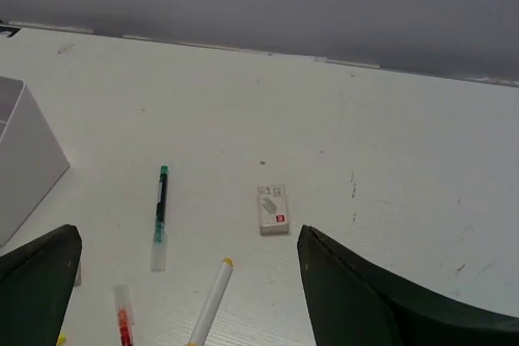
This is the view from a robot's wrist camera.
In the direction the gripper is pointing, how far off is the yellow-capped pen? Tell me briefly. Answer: Still 3 in.
